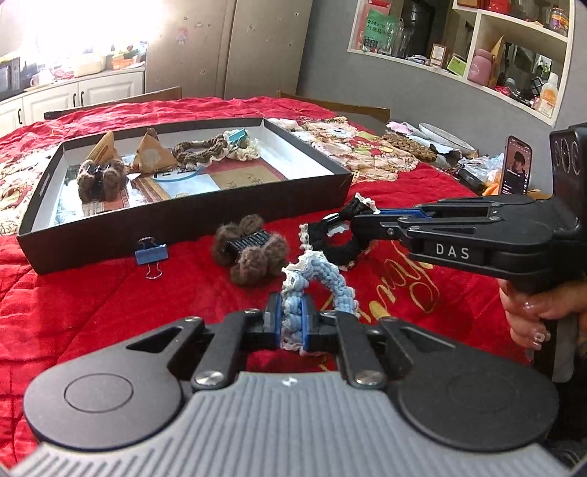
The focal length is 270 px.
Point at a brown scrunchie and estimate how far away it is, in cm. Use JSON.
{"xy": [255, 264], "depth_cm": 17.1}
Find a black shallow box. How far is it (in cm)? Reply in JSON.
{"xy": [314, 184], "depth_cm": 25.7}
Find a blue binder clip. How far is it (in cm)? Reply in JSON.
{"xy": [151, 252], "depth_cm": 18.8}
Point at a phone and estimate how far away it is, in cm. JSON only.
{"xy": [518, 153], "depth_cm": 38.4}
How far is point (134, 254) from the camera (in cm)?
19.1
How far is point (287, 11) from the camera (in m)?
1.19
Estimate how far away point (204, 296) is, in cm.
17.5
